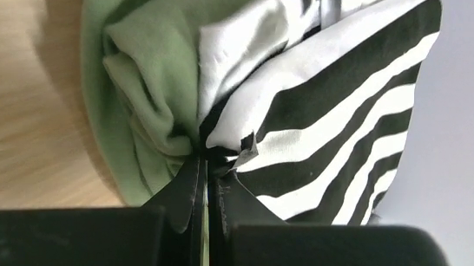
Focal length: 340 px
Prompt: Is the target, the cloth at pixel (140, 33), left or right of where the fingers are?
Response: left

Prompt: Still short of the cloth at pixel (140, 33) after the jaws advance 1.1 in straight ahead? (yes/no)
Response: no

